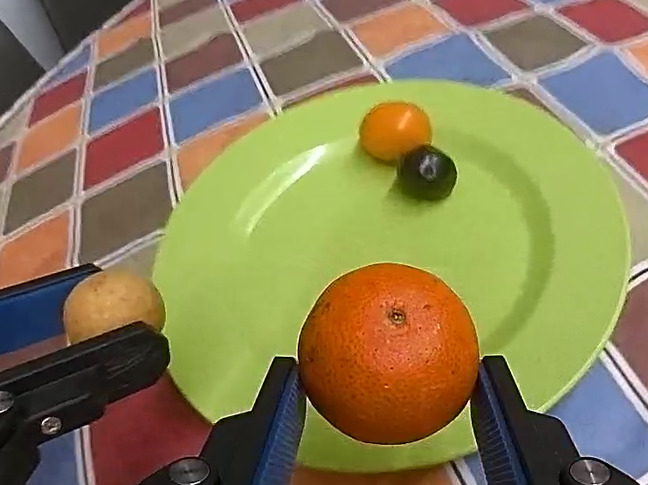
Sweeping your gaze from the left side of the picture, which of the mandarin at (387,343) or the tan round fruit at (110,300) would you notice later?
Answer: the mandarin
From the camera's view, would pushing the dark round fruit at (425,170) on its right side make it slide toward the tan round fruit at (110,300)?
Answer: yes
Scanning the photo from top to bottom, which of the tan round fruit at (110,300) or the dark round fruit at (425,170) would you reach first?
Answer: the dark round fruit
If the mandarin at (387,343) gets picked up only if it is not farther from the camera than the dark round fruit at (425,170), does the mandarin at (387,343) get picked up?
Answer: yes
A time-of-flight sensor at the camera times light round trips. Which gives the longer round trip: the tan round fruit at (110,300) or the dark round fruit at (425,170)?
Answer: the dark round fruit
